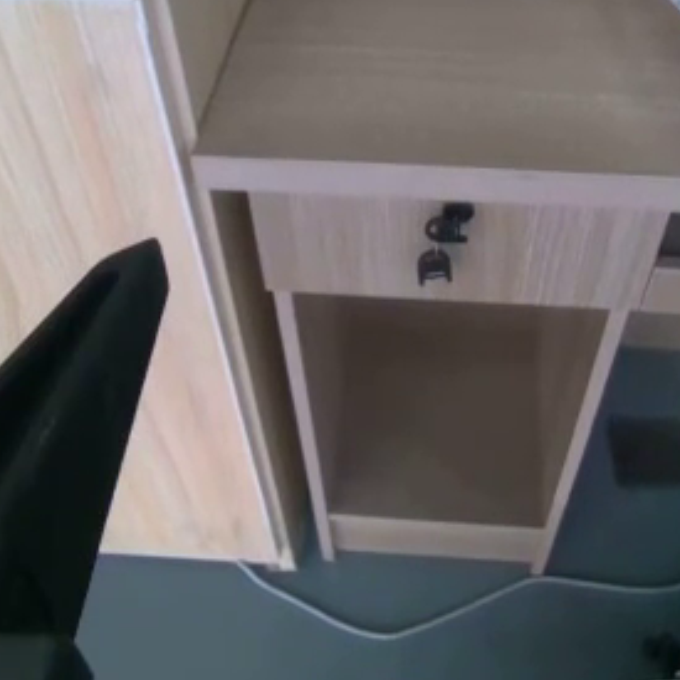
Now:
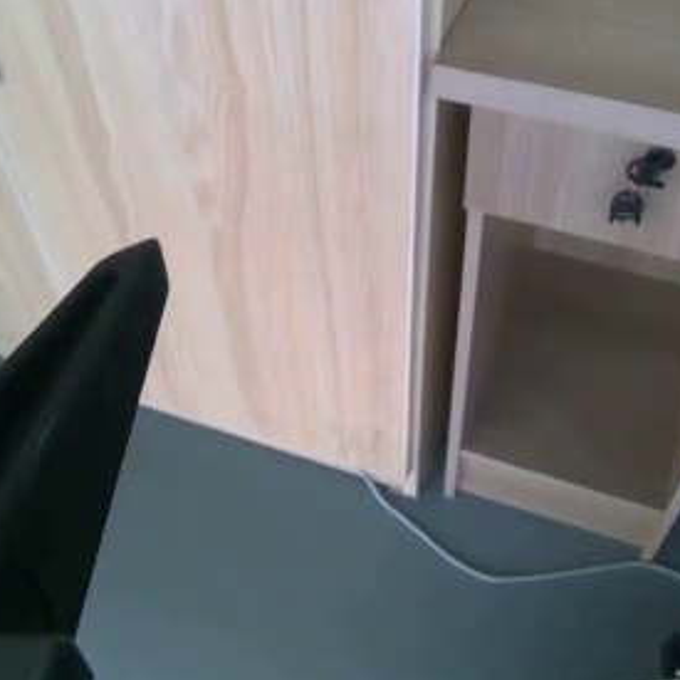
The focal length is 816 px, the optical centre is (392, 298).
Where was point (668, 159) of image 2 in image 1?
[466, 212]
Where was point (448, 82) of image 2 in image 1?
[215, 172]
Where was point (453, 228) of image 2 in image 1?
[262, 311]
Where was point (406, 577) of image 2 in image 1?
[300, 659]
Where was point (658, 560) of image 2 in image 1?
[549, 571]
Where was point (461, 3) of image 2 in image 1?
[213, 77]
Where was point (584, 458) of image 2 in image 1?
[456, 492]
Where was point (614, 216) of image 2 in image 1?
[424, 276]
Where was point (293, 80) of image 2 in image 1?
[38, 194]
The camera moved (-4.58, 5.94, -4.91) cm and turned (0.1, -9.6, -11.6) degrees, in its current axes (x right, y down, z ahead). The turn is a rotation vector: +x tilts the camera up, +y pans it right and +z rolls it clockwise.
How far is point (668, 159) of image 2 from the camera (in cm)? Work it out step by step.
In image 1: (466, 212)
Lens distortion: small
Corrected for the turn = (466, 212) rotated by (-0.1, 9.6, 11.6) degrees = (623, 242)
Shift in y = 242 − 159 = 83 px
Pixels from centre = 242 − 298 = -56 px
Depth = (focal length × move down − pixels from centre × move ahead) ÷ shift = (816 × 5.94 − (-56) × (-4.91)) ÷ 83 = (4847.04 − 274.96) ÷ 83 = 4572.08 ÷ 83 = 55.1 cm
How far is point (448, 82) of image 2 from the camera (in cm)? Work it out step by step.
In image 1: (215, 172)
Lens distortion: small
Corrected for the turn = (215, 172) rotated by (-0.1, 9.6, 11.6) degrees = (382, 157)
Shift in y = 157 − 82 = 75 px
Pixels from centre = 157 − 298 = -141 px
Depth = (focal length × move down − pixels from centre × move ahead) ÷ shift = (816 × 5.94 − (-141) × (-4.91)) ÷ 75 = (4847.04 − 692.31) ÷ 75 = 4154.73 ÷ 75 = 55.4 cm
